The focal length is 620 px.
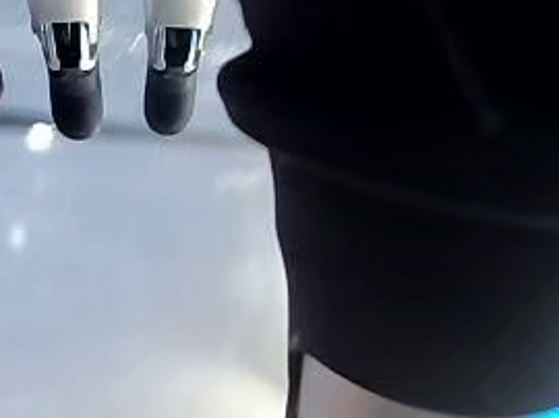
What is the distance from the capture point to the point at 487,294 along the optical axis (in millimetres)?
51

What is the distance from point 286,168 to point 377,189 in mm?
11

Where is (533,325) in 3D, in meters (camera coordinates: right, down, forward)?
(0.020, 0.009, 0.052)

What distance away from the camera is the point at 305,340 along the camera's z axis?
6.5 centimetres

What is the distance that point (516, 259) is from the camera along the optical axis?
49mm

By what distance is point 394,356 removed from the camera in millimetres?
57

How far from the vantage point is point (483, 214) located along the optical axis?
0.05 metres

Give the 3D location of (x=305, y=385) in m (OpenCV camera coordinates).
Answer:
(0.003, 0.019, 0.069)

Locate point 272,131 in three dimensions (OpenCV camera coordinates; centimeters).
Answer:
(-0.1, -0.7, 5.3)

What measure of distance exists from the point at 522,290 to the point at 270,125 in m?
0.02

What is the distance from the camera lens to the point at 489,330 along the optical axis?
5.2 cm

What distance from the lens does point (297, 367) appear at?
76mm

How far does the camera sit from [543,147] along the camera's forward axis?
45mm

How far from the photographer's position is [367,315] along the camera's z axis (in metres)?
0.06
